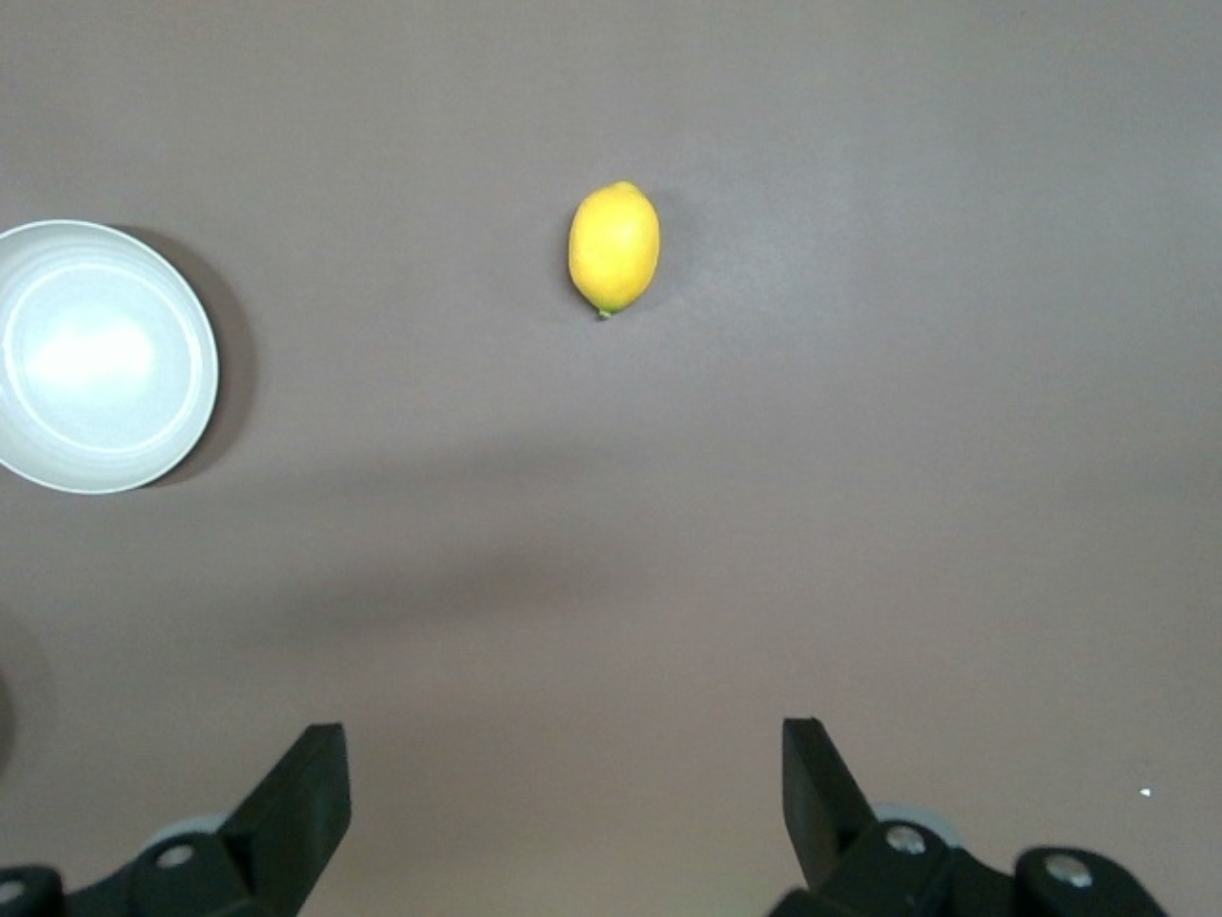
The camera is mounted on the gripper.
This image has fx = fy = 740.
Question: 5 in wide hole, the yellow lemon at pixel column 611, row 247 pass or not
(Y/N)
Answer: Y

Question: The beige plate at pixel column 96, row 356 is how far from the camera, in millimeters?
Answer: 547 mm

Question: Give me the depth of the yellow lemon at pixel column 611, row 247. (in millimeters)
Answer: 504 mm

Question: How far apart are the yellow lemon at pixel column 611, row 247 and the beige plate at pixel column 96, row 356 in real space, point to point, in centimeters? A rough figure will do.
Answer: 39 cm

